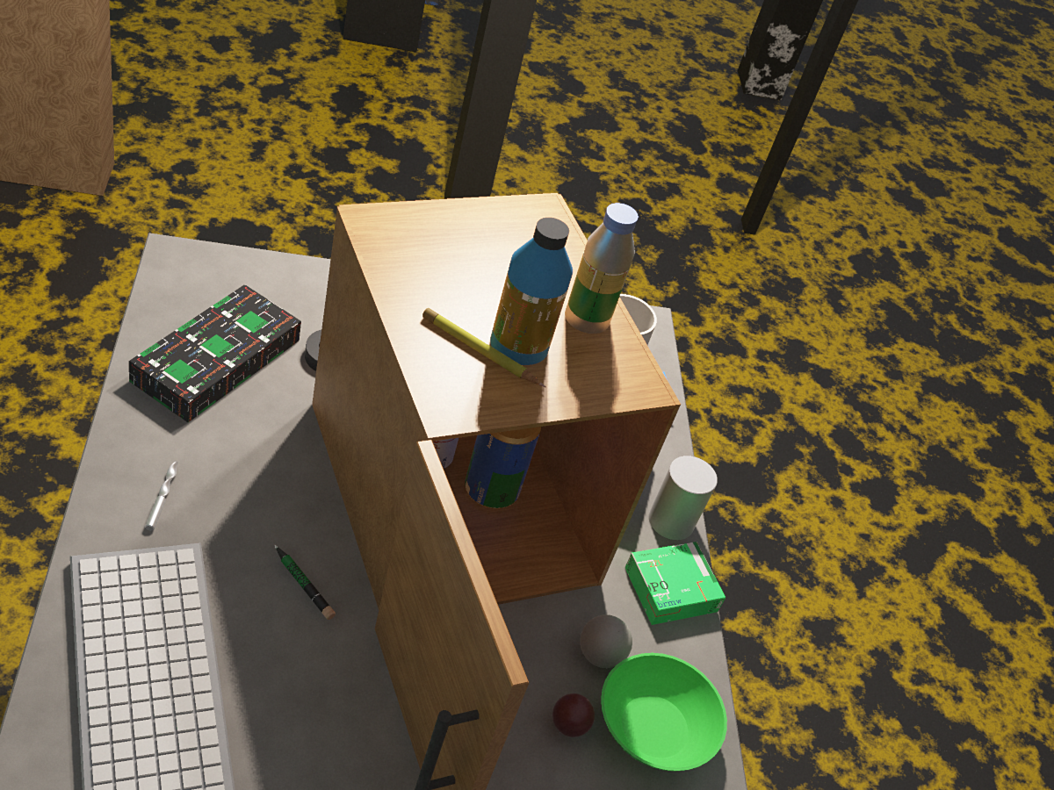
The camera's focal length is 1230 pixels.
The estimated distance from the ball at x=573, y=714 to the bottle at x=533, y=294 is 0.42 m.
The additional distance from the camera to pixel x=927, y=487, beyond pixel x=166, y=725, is 1.65 m.
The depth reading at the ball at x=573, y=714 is 1.22 m.
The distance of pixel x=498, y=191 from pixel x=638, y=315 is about 1.68 m.
